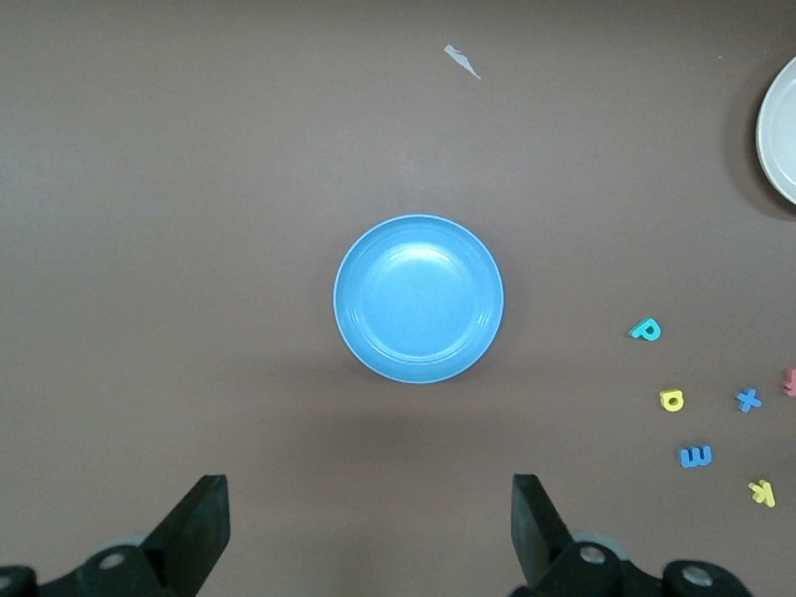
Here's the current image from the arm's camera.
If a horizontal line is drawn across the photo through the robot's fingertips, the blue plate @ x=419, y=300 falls above it.
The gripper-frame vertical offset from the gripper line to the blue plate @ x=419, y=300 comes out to 3.0 cm up.
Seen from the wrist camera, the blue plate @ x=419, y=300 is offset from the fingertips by 3.1 cm to the right.
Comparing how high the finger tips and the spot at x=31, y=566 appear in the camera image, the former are higher.
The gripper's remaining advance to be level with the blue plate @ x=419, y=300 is 41.9 cm.
